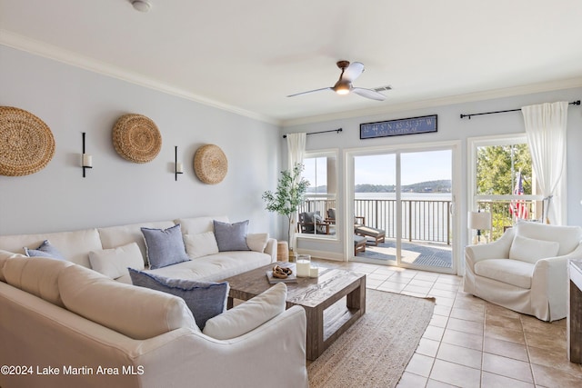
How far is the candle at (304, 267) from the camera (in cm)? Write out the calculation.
Edge pixels: (303, 254), (303, 277)
Actual size ~ 21.8 cm
Apparent size = 277 - 254 = 23 px
Focal length ~ 310 px
Depth = focal length * actual size / apparent size = 310 * 21.8 / 23 = 293.8 cm
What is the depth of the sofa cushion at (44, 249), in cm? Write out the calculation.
Edge pixels: (24, 250), (62, 254)
Actual size ~ 31.6 cm
Apparent size = sqrt((62 - 24)**2 + (254 - 250)**2) = 38 px
Depth = focal length * actual size / apparent size = 310 * 31.6 / 38 = 257.8 cm
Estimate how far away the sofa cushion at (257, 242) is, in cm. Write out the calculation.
Edge pixels: (246, 238), (269, 238)
Actual size ~ 31.3 cm
Apparent size = 269 - 246 = 23 px
Depth = focal length * actual size / apparent size = 310 * 31.3 / 23 = 421.9 cm
